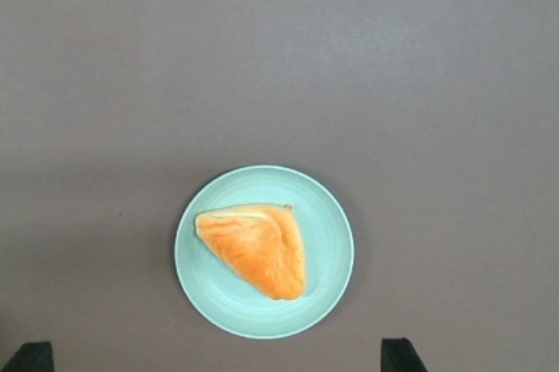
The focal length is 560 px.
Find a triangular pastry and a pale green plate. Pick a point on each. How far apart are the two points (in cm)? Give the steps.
Triangular pastry: pixel (255, 249), depth ≈ 61.1 cm
Pale green plate: pixel (326, 275), depth ≈ 64.1 cm
Offset in the image plane ≈ 9.0 cm
Depth offset = 64.1 - 61.1 = 3.0 cm
Distance = √(offset in the image plane² + depth offset²) = √(9.0² + 3.0²) = 9.5 cm
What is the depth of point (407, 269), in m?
0.65
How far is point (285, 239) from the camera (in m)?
0.62
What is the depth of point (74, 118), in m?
0.63
